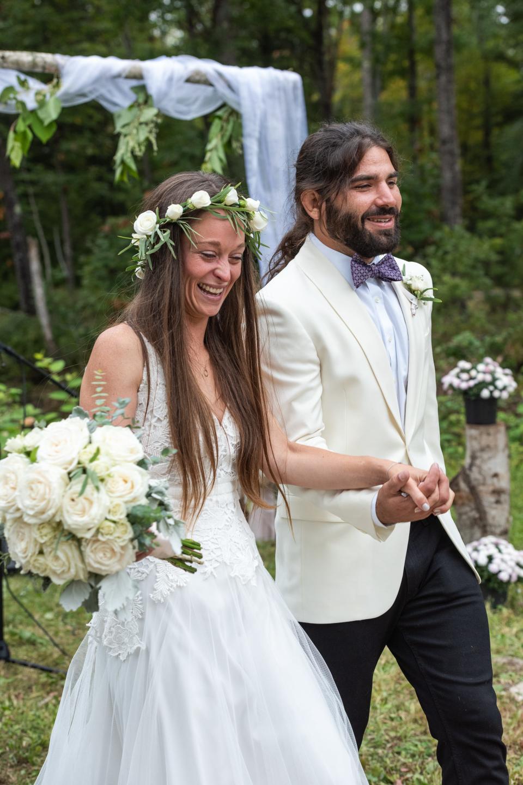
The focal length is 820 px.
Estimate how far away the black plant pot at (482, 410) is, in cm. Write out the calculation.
Opposite edges: (464, 408), (497, 408)
True span ≈ 21.3 cm
Apparent span = 497 - 464 = 33 px
Distance from the camera = focal length × true span / apparent span = 820 × 21.3 / 33 = 529.3 cm
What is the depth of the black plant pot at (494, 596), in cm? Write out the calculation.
Opposite edges: (480, 587), (508, 587)
True span ≈ 16.0 cm
Apparent span = 508 - 480 = 28 px
Distance from the camera = focal length × true span / apparent span = 820 × 16.0 / 28 = 468.6 cm
